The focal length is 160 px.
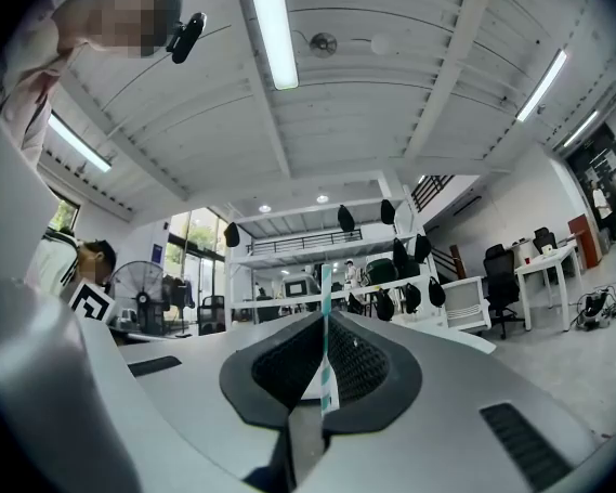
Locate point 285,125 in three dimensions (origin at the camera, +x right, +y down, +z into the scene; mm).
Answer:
(-300, -1442, 1659)

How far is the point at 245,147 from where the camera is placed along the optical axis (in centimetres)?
192.3

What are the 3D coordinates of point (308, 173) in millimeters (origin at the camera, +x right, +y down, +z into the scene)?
(-12, -1106, 2348)

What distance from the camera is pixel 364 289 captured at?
132.8cm

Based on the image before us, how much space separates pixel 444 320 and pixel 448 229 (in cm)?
507.7

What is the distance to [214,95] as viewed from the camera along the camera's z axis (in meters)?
1.178

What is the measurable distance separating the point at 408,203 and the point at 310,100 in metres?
1.572

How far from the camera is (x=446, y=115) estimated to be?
1.370 metres

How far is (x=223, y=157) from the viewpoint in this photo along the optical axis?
2020mm

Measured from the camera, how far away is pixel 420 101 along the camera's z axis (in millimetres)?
1270

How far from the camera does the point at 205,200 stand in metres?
2.538

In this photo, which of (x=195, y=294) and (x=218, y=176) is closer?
(x=218, y=176)

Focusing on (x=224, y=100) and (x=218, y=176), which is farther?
(x=218, y=176)

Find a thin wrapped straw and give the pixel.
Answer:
(326, 331)

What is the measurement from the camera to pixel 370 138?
6.249ft

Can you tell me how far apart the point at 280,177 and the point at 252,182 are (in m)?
0.471

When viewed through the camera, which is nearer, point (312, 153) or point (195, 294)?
point (312, 153)

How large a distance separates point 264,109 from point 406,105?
168.5cm
